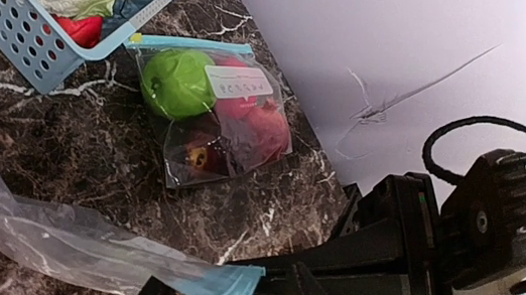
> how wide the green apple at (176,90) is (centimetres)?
6.6 centimetres wide.
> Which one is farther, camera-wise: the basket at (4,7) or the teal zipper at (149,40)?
Farther: the teal zipper
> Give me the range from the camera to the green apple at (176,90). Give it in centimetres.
Estimated at 31.4 centimetres.
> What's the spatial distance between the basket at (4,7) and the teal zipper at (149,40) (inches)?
It comes to 5.9 inches.
